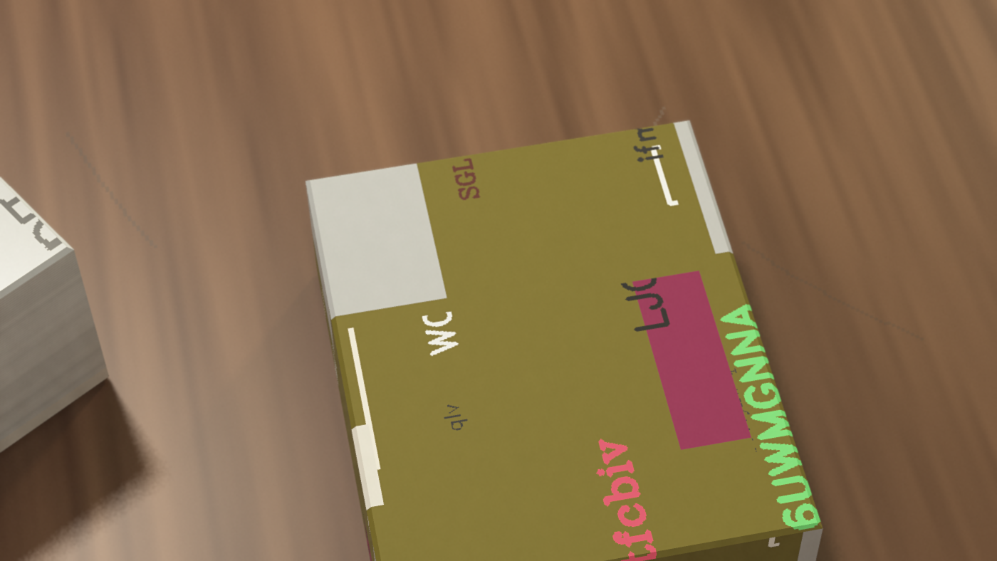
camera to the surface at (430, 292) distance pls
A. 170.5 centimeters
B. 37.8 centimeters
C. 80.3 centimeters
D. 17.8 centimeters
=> B
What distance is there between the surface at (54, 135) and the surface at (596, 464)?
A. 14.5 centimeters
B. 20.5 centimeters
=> A
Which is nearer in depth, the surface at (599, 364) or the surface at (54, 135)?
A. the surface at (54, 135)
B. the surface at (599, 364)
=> B
